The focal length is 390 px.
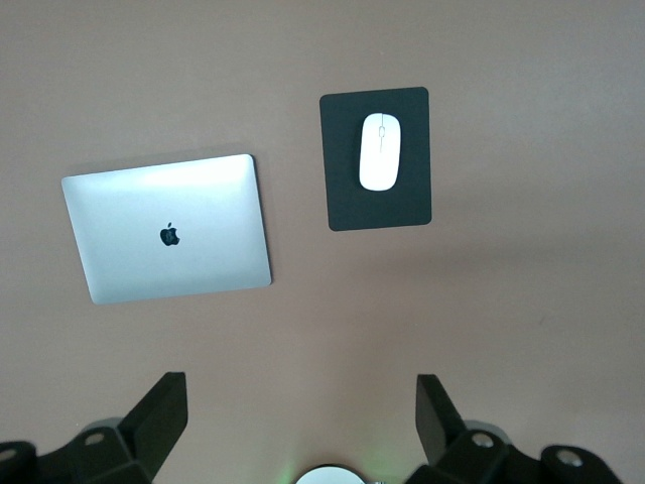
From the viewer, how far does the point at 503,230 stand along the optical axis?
0.630 meters

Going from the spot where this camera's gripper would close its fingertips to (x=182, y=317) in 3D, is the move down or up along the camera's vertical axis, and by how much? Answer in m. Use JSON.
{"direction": "down", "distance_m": 0.058}

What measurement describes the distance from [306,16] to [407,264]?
40.6 centimetres

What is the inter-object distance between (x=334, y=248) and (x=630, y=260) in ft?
1.609

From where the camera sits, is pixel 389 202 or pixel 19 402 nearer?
pixel 389 202

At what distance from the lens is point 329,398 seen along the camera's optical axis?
0.696 meters

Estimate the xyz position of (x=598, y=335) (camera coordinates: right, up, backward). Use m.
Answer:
(0.470, -0.153, -0.668)

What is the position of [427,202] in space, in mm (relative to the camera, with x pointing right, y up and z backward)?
(162, 70, -621)

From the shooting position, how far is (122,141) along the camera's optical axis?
23.73 inches

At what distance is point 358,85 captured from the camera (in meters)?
0.585

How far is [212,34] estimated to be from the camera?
22.46 inches

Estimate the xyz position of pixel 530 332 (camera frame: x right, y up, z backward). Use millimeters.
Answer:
(352, -148, -667)

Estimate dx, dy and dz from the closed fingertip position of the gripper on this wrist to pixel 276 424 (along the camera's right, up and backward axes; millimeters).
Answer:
(-79, -261, -543)

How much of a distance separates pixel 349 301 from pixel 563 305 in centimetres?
36.4

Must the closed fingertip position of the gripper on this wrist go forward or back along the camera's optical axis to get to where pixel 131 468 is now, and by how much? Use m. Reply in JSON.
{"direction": "back", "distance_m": 0.079}

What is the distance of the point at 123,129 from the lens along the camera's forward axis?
59.9 centimetres

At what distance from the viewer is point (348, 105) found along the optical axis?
59.0cm

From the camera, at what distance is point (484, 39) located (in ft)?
1.871

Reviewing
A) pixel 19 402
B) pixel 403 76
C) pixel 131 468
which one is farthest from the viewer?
pixel 19 402

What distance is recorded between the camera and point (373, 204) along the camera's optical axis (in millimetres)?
622

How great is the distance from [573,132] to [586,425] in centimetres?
52.0

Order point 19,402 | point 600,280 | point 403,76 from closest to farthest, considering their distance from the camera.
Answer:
point 403,76 → point 600,280 → point 19,402

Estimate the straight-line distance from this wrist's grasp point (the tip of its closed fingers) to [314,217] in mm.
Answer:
476

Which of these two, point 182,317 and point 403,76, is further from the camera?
point 182,317

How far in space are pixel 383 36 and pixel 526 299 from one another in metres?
0.479

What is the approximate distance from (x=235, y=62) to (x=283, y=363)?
0.494 m

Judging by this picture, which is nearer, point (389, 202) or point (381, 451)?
point (389, 202)
